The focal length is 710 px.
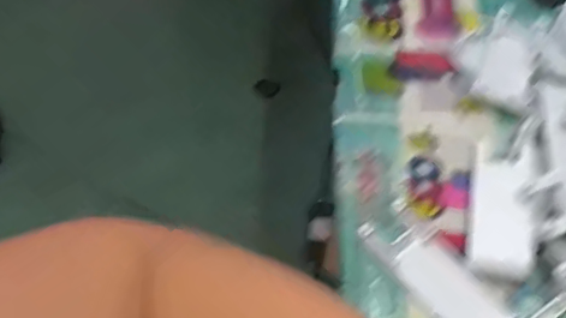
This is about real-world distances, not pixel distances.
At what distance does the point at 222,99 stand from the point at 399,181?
1.606 meters

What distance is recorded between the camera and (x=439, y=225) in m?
0.468

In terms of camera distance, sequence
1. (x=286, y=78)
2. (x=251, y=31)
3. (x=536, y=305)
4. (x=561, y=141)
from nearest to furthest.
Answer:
(x=536, y=305) < (x=561, y=141) < (x=286, y=78) < (x=251, y=31)

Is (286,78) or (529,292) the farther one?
(286,78)

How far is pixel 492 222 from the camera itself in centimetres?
45.7

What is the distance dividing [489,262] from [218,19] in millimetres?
1541

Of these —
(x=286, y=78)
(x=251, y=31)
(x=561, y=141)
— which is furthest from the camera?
(x=251, y=31)

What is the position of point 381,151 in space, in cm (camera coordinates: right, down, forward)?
(7.0, -0.5, 50.0)

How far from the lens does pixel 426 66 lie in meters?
0.551

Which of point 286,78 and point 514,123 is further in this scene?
point 286,78

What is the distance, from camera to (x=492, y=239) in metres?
0.452

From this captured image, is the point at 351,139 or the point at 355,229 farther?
the point at 351,139

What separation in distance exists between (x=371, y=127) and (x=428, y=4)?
145 millimetres

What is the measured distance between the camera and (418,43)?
56.7 centimetres

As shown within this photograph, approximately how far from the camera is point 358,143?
50.7 cm

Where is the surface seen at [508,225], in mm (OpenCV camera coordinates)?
(146, 43, 456)

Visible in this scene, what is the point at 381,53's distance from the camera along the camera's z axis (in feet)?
1.839

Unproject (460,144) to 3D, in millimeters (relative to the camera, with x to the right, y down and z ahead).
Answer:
(128, -10, 508)

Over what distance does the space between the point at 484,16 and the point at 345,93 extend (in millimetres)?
147

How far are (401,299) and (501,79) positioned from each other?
0.644 ft

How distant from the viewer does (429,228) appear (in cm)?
46.4

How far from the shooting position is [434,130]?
20.28 inches

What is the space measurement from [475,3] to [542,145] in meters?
0.160
